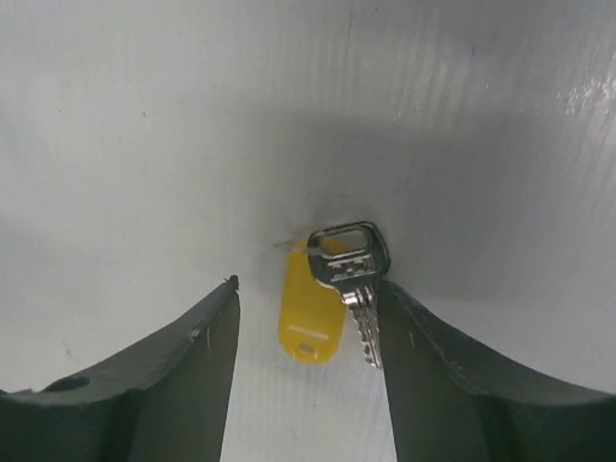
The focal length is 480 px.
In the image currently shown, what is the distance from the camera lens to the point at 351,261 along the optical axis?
0.146 meters

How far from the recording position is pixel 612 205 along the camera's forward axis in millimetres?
121

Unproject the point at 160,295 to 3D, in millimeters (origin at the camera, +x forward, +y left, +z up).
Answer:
(189, 59, -26)

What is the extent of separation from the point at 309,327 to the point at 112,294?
0.301 ft

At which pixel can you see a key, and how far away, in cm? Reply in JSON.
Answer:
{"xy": [314, 316], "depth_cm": 15.7}

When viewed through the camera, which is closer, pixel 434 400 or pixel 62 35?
pixel 434 400

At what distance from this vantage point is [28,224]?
20.4cm

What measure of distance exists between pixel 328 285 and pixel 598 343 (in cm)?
8.0

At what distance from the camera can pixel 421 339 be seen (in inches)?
3.78

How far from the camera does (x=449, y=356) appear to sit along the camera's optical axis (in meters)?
0.087

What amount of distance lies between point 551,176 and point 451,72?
38mm

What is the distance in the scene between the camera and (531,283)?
0.444ft

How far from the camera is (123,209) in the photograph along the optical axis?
18.2 cm

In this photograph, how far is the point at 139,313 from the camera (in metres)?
0.197

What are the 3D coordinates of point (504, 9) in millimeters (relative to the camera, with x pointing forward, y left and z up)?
(116, -48, 54)

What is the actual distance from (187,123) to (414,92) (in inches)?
2.96

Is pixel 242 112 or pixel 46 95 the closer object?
pixel 242 112

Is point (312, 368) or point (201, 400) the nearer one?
point (201, 400)
